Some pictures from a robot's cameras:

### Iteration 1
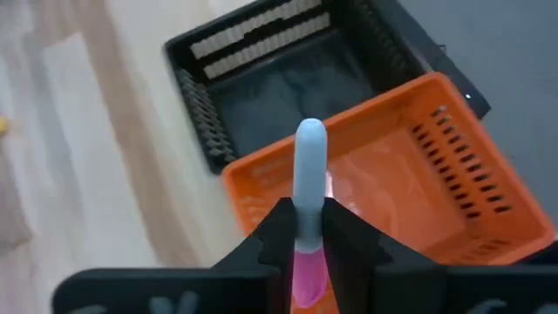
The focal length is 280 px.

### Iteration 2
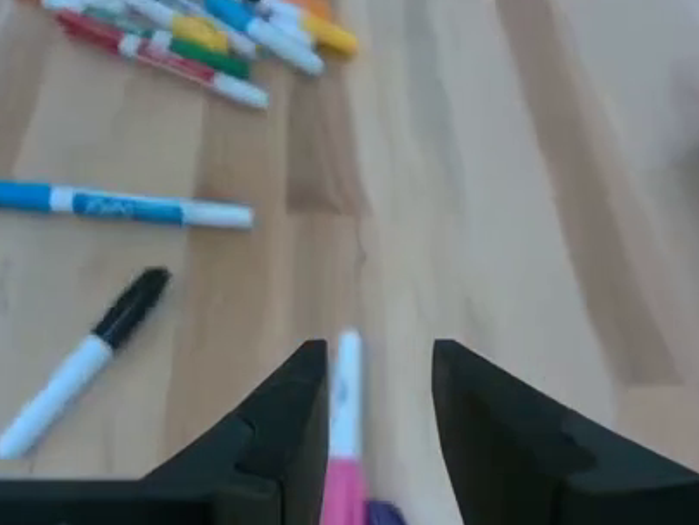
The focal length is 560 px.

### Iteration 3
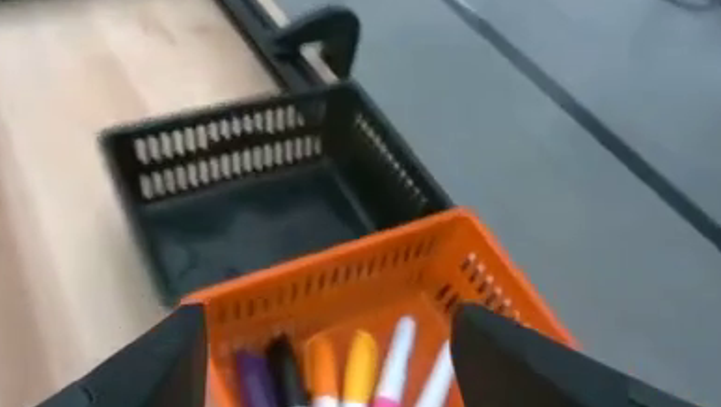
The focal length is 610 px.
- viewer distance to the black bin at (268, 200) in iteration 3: 36 cm.
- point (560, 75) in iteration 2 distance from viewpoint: 33 cm.
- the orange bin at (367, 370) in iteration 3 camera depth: 29 cm.
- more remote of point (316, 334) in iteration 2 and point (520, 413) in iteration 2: Point (316, 334) in iteration 2.
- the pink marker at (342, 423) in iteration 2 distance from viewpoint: 20 cm.
